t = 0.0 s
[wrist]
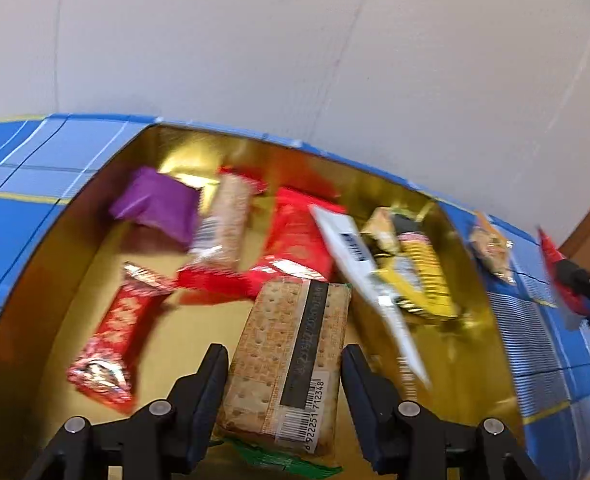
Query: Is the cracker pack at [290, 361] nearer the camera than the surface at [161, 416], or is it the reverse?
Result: surface at [161, 416]
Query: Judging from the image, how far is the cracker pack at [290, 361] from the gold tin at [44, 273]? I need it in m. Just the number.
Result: 0.139
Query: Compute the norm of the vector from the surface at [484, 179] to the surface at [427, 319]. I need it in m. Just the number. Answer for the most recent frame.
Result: 0.375
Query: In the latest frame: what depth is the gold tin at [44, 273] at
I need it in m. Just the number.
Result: 0.119
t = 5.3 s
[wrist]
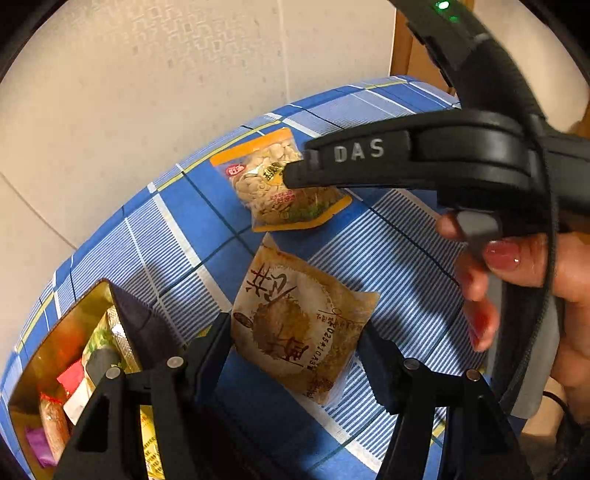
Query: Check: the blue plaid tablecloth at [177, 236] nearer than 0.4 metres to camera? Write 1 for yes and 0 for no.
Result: 1
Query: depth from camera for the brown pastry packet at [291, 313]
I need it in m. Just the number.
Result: 0.105
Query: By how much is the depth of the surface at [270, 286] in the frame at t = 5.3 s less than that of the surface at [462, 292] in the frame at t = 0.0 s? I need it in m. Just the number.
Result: 0.104
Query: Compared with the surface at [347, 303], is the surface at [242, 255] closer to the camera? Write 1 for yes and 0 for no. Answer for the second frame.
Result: 0
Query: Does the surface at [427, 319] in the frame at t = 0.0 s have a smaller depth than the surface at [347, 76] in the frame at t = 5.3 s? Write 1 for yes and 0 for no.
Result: 1
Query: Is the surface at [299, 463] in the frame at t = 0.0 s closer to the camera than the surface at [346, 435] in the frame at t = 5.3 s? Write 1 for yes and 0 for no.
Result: 1
